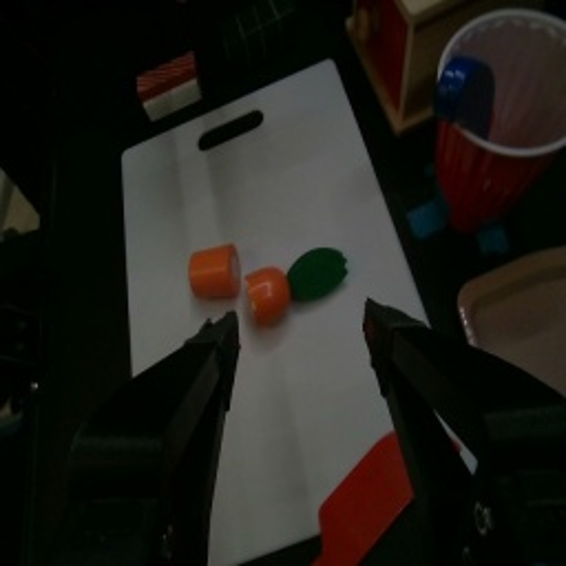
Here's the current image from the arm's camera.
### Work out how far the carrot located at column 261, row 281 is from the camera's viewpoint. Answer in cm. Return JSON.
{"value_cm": 30.3}

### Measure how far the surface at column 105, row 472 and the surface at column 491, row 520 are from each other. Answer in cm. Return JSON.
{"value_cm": 7.9}

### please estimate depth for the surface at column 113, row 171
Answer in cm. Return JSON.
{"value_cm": 43.1}

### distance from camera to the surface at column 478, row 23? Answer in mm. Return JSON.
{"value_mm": 259}

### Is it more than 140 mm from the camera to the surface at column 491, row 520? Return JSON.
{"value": false}

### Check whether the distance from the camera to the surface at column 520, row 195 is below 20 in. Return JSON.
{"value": true}

